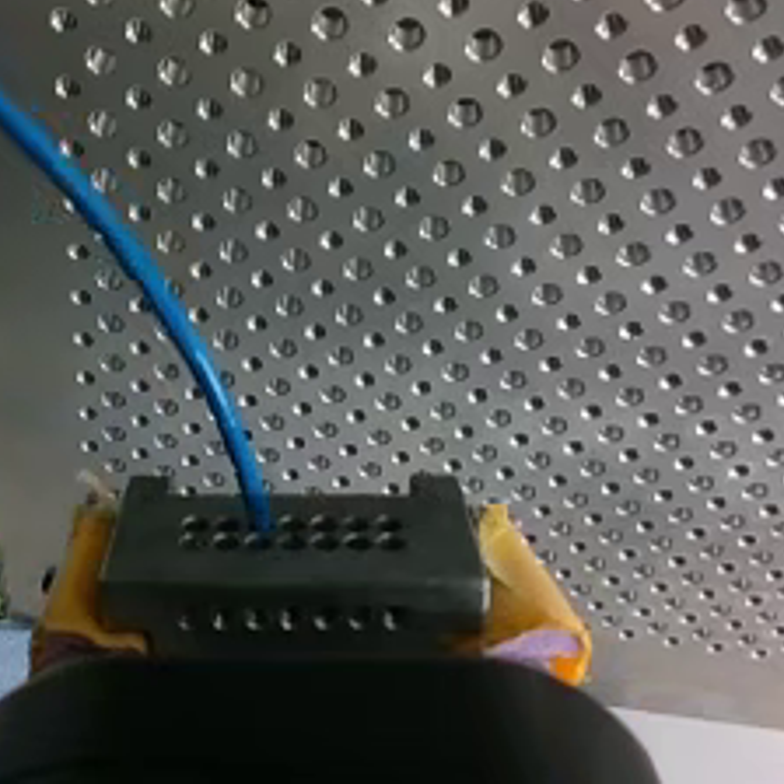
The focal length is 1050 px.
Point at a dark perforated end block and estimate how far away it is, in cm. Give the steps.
Location: (358, 582)
Edges: (106, 565), (481, 565)
Span in the image = 481 - 106 = 375 px
Actual span ≈ 4.0 cm
Distance from the camera = focal length * actual span / span in the image = 1050 * 4.0 / 375 = 11.2 cm
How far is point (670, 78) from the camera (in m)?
0.274
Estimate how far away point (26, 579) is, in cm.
49.3
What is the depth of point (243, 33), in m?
0.277
